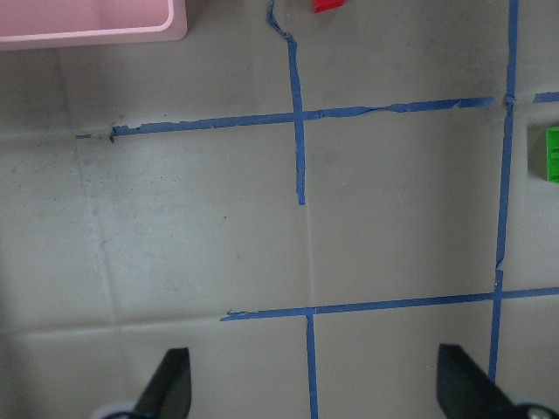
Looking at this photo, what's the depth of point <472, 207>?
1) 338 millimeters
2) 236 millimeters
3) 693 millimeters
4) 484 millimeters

4

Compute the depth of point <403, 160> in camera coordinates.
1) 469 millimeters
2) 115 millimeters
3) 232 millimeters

1

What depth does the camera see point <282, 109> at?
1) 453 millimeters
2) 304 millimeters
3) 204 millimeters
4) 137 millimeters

1

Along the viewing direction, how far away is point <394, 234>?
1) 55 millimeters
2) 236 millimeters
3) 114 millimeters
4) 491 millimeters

4

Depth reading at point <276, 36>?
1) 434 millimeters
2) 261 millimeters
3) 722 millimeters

1

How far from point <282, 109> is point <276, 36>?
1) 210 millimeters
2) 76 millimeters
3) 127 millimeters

2

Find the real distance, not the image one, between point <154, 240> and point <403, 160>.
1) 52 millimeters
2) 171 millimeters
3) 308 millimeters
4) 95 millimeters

3

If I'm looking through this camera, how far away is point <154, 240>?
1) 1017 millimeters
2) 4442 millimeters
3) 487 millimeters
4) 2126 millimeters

3

